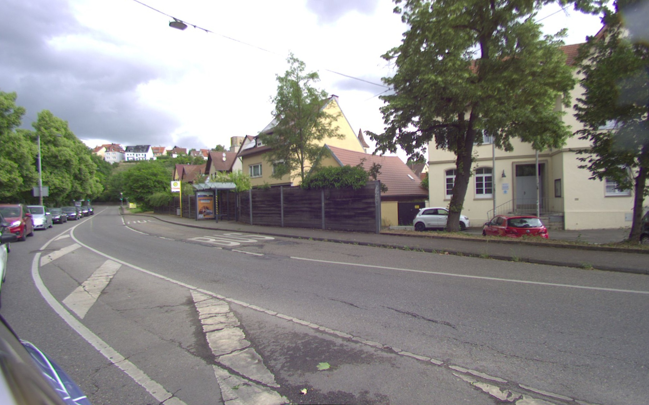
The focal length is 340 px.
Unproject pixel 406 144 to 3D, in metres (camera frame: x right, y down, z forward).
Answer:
(3.79, -2.42, 14.71)

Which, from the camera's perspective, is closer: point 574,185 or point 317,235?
point 317,235

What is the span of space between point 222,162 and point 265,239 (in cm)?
4694

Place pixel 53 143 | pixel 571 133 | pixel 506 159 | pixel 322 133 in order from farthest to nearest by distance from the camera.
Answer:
pixel 53 143
pixel 506 159
pixel 322 133
pixel 571 133

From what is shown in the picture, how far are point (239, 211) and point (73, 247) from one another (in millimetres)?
10888

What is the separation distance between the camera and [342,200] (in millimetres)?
14510

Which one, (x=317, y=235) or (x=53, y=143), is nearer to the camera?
(x=317, y=235)

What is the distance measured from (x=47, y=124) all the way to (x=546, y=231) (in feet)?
205

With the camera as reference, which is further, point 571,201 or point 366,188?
point 571,201

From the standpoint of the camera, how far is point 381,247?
10613 millimetres

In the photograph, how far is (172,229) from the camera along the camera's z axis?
21254mm

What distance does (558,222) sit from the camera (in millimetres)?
19867

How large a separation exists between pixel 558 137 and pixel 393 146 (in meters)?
6.06

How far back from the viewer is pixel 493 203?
2330cm

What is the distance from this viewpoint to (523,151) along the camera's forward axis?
22.5 m

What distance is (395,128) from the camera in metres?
15.1

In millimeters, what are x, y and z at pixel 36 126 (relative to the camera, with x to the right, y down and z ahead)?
(-41498, -10778, 49491)

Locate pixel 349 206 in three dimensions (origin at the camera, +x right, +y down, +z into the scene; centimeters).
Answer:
(125, 21, 1425)

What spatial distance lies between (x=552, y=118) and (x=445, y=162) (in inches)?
457

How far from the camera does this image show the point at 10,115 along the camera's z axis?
35.1 meters

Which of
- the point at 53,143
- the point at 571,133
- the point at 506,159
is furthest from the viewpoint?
the point at 53,143

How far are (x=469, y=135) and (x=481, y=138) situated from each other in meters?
0.87

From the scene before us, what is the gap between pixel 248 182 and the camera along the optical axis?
83.0 ft
